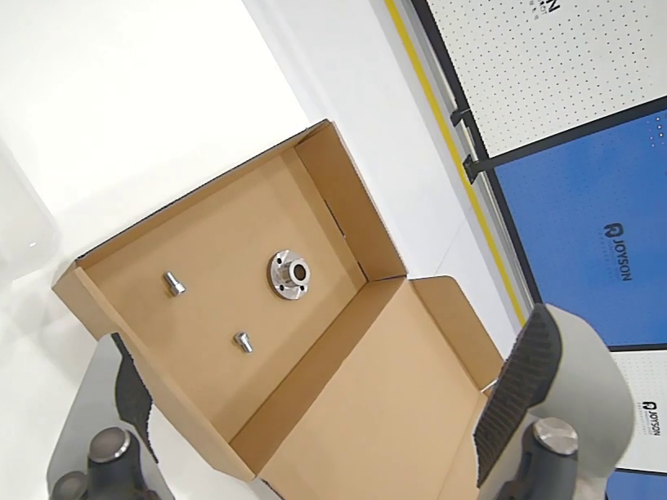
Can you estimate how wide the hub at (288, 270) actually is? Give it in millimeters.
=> About 47 millimeters.
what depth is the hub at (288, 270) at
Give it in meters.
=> That's 0.420 meters.
